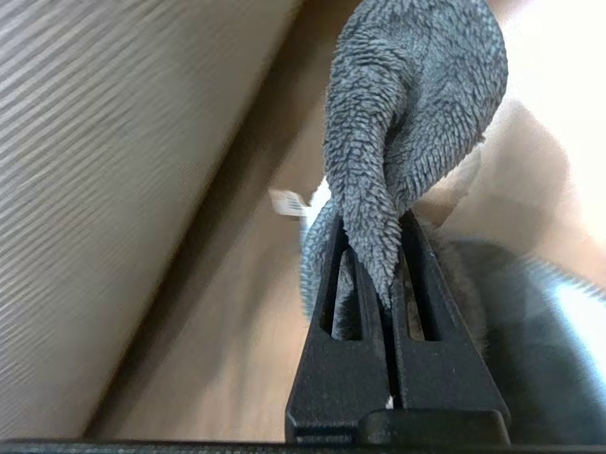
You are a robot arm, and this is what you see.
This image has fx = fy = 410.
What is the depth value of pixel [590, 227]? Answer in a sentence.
Pixel [590, 227] is at a depth of 0.137 m.
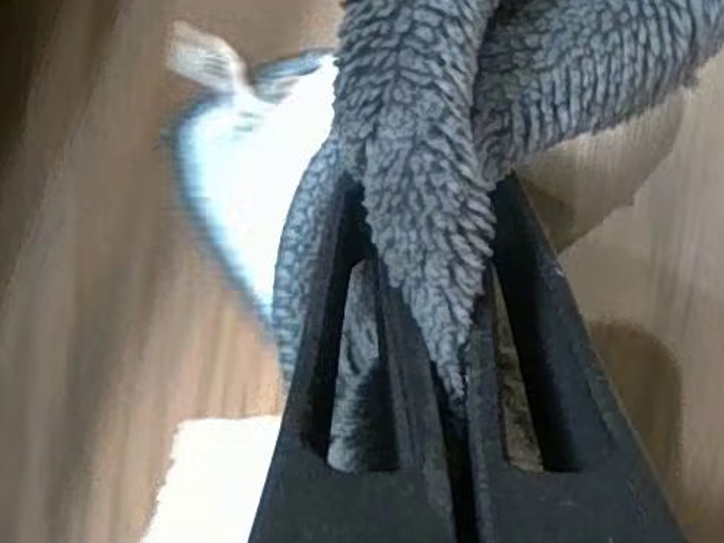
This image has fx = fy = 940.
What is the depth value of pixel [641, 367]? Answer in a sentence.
Pixel [641, 367] is at a depth of 0.168 m.
